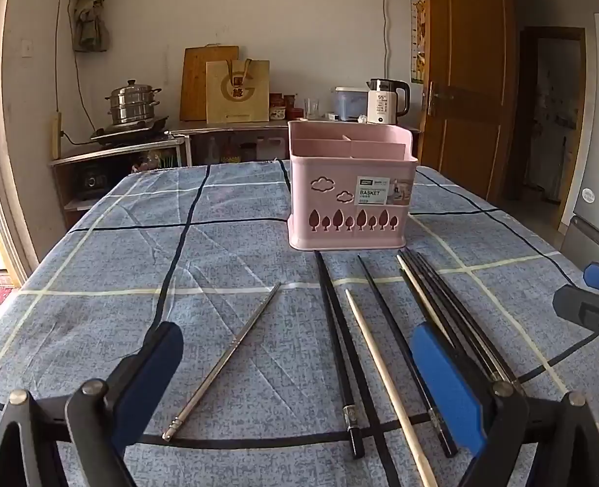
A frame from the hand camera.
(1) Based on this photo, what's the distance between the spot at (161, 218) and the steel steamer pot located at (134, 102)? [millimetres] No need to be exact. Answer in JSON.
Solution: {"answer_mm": 1140}
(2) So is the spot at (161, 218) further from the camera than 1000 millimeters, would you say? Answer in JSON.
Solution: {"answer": false}
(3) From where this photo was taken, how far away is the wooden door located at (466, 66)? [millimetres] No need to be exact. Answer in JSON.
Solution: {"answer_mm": 1224}
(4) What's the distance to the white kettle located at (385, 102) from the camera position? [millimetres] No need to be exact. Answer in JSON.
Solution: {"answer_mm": 1249}
